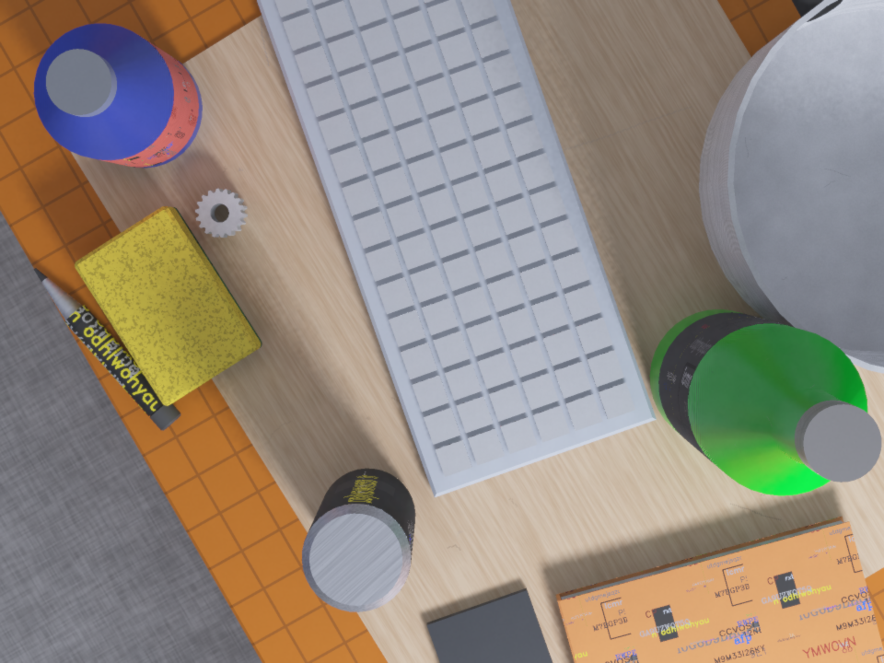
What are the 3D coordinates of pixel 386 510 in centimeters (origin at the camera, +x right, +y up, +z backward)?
(-2.7, -8.7, -83.7)

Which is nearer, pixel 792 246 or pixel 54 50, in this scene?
pixel 54 50

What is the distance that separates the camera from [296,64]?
0.934m

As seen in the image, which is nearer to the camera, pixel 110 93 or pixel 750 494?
pixel 110 93

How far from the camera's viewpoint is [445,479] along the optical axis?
94.7 centimetres

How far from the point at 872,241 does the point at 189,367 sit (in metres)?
0.381

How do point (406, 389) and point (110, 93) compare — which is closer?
point (110, 93)

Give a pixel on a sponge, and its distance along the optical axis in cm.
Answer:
(168, 304), 92.3 cm

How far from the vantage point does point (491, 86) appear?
93.1cm

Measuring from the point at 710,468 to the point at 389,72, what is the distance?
0.282 m

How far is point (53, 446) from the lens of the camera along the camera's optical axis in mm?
1765

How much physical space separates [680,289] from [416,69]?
19.0cm

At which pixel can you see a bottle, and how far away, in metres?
(117, 98), 0.803 metres

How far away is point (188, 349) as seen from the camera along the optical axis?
3.031ft

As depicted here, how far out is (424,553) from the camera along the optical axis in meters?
0.963

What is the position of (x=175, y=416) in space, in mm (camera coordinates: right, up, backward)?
(-147, -47, -948)

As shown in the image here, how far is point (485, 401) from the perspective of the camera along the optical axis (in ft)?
3.088

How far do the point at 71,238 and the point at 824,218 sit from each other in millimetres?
418

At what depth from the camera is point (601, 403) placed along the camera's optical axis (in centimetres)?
94.4
